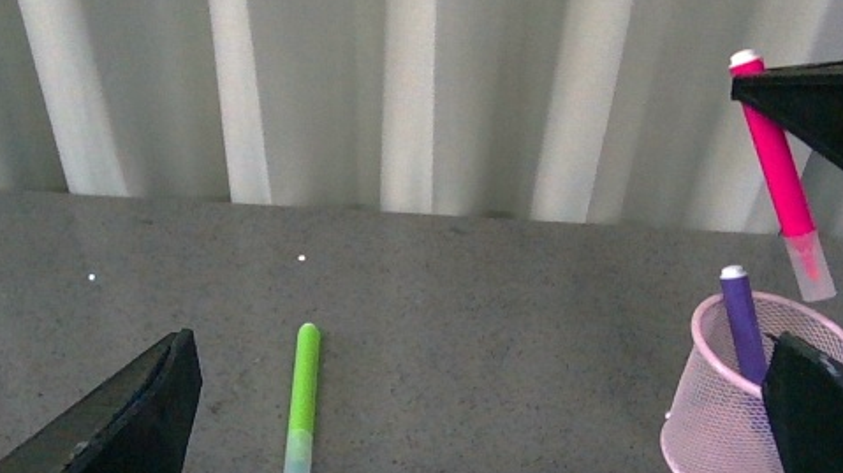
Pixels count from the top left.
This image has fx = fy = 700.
Prompt: Determine the left-right offset of the pink pen @ (789, 199) from the fingertips. (Unit: millimeters)
Response: Relative to the jaws, the side-to-side position of the pink pen @ (789, 199) is 167 millimetres to the right.

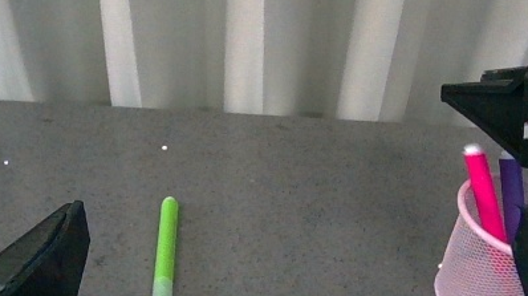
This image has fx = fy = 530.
Prompt: Determine the left-right offset of the pink pen @ (474, 153) from the fingertips. (Unit: millimeters)
Response: Relative to the jaws, the side-to-side position of the pink pen @ (474, 153) is 149 millimetres to the right.

